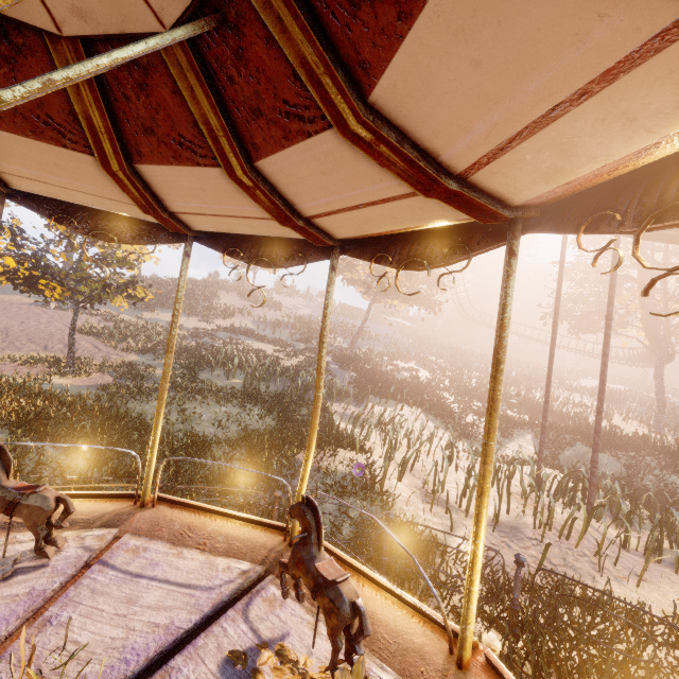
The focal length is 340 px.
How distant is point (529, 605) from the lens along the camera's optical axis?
4891mm

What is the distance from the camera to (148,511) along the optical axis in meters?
4.04

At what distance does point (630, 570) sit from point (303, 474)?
26.5 ft

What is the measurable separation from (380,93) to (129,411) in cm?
1072

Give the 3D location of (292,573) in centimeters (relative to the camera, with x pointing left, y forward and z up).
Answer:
(38, 274, -189)

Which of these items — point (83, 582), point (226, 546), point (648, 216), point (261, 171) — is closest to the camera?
point (648, 216)

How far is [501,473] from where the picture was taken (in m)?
10.4

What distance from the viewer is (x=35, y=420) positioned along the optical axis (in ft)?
25.2

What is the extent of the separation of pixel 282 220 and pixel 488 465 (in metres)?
2.66

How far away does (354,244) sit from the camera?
402cm

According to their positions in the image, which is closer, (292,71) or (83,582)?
(292,71)

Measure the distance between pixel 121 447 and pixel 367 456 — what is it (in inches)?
251

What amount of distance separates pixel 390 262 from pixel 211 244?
95.2 inches

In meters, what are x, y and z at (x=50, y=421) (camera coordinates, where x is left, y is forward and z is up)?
(6.83, 8.02, -1.94)

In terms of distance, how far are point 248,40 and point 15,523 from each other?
16.0ft

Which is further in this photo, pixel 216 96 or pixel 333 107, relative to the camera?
pixel 216 96

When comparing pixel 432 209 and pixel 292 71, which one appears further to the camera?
pixel 432 209

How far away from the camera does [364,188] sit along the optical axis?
2.43 m

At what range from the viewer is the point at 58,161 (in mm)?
2783

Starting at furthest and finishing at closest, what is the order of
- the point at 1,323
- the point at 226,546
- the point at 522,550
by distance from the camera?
the point at 1,323
the point at 522,550
the point at 226,546

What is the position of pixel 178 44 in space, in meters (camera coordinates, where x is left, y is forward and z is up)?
(0.92, 1.95, 1.69)

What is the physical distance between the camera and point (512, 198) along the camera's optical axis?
2342 millimetres

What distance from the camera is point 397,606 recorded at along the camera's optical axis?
306 centimetres
